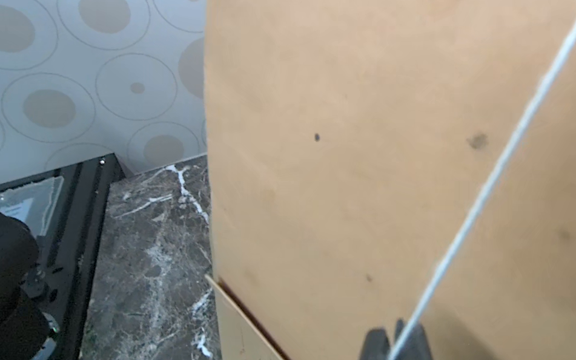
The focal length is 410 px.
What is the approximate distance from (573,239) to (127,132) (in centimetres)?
71.5

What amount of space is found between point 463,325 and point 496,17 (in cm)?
6.9

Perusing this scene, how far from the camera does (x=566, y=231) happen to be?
0.229 feet

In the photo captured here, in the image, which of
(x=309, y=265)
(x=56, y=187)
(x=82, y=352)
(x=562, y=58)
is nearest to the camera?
(x=562, y=58)

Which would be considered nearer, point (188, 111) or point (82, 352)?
point (82, 352)

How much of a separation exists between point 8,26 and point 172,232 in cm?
32.5

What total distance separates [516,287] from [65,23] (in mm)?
663

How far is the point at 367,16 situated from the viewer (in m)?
0.088

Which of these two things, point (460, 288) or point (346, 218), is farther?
point (346, 218)

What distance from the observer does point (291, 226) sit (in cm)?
15.4

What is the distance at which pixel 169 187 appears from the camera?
646 mm

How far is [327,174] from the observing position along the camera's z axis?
12.4 cm

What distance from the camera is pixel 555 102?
0.062 metres

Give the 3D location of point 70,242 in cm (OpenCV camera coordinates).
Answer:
(-25.1, 6.4, 59.7)

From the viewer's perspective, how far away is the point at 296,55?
11.3 cm

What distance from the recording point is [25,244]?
1.398ft

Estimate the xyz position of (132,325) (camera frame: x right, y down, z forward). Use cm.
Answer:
(-14.5, 13.1, 48.8)

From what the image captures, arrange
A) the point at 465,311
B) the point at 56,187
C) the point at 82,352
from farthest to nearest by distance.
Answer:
the point at 56,187
the point at 82,352
the point at 465,311

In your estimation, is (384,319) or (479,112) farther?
(384,319)

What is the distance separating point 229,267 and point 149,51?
50.8cm

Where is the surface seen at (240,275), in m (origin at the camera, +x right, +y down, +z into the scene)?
(-0.019, 0.041, 0.212)

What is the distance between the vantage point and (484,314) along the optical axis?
0.303ft
